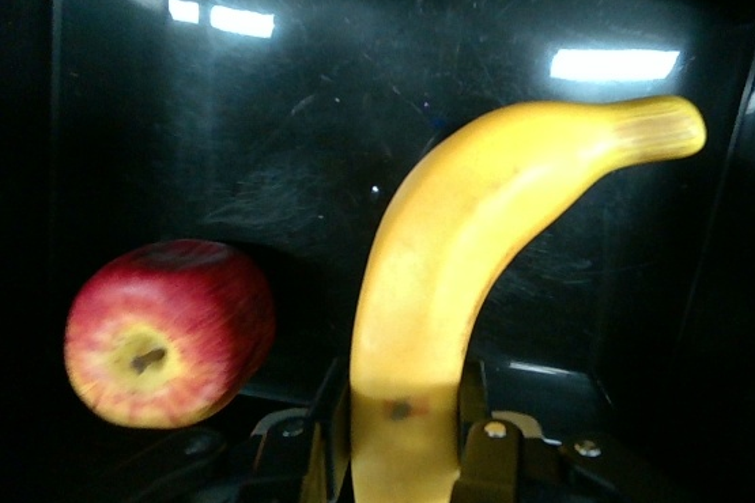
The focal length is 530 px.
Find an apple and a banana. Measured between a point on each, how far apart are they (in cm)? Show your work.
Apple: pixel (170, 326), depth ~ 17.9 cm
Banana: pixel (506, 176), depth ~ 13.1 cm
Offset in the image plane ~ 11.9 cm
Depth offset = 17.9 - 13.1 = 4.8 cm
Total distance = sqrt(offset in the image plane**2 + depth offset**2) = sqrt(11.9**2 + 4.8**2) = 12.8 cm
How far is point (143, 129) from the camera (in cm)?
23.5
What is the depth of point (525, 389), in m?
0.253
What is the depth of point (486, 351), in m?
0.250
